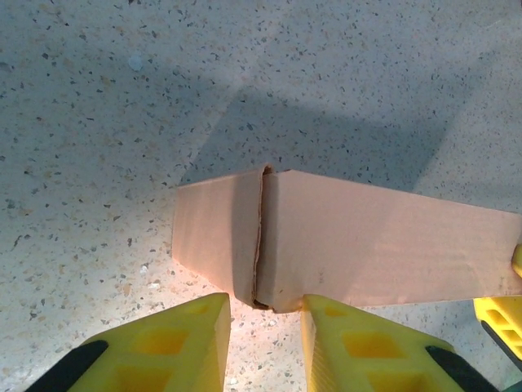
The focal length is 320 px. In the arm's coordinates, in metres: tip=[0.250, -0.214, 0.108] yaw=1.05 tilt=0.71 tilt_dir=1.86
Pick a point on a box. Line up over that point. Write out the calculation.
Box: at (367, 245)
Where the gripper would land: (251, 304)
Offset right in the picture ≈ 0.044 m
Offset up in the picture ≈ 0.016 m
Picture right, in the arm's axes = (cos(yaw), sin(yaw)) = (cos(1.05), sin(1.05)) = (0.498, 0.867)
Picture up, in the arm's axes = (-sin(yaw), cos(yaw)) = (-0.867, 0.498)
Move = offset right × picture right + offset up × picture up = 0.044 × (0.498, 0.867) + 0.016 × (-0.867, 0.498) = (0.008, 0.046) m
Target = tip + move = (0.250, -0.214) + (0.008, 0.046) = (0.258, -0.168) m
Length of the move = √(0.008² + 0.046²) = 0.047 m
Lined up before moving (within 0.02 m)? 0.047 ≥ 0.02, so no
